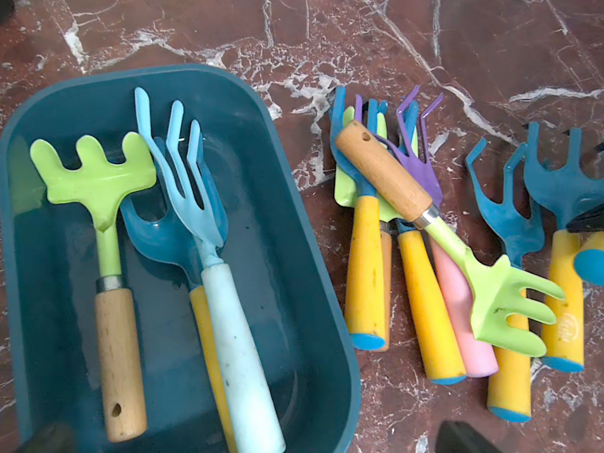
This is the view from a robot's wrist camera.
- A bar sliding in from the right side of the image would reach which one last, the pale blue fork at 239,355 or the green rake at 495,295?
- The pale blue fork.
- If the green rake at 495,295 were pushed directly away from the centre of the photo, which way would it move in the image, right or left?
- Right.
